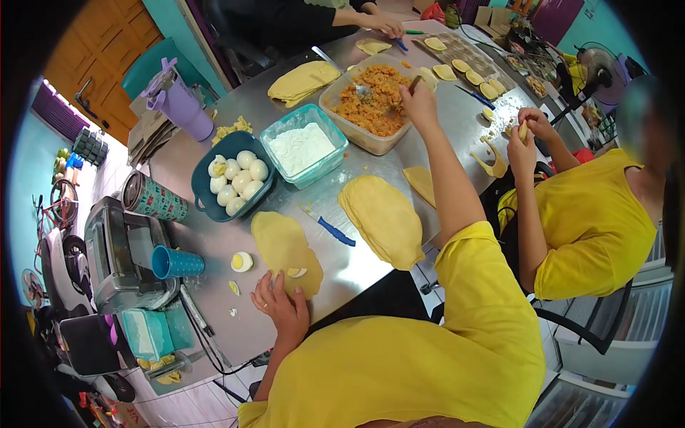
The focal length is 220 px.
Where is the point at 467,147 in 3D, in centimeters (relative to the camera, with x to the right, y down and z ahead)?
(32.7, -18.6, 50.4)

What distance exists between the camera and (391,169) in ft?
1.564

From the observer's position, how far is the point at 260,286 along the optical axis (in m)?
0.371

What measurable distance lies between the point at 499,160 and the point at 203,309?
0.848 metres

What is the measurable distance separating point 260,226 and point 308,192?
0.417 ft

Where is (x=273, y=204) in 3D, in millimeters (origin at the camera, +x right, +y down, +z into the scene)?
(-160, -25, 463)

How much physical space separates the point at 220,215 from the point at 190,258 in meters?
0.118

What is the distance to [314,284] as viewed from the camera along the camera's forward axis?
0.422 m

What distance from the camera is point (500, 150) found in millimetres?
502

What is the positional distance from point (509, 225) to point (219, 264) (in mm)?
789

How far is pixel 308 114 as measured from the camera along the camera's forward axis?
44.2cm

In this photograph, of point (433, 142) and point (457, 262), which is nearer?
point (457, 262)

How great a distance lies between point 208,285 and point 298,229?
0.259 metres

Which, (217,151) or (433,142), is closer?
(433,142)

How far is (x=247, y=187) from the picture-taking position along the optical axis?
1.448ft

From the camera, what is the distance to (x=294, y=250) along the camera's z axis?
0.435m

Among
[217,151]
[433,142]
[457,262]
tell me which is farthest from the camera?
[217,151]

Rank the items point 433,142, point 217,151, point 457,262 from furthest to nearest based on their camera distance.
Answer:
point 217,151
point 433,142
point 457,262

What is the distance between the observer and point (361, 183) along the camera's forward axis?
435 mm

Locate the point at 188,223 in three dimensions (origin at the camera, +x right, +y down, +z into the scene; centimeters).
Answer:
(-40.1, 1.7, 45.4)

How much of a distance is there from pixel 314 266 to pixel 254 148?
0.299 m

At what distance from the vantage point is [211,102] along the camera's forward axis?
0.823 metres
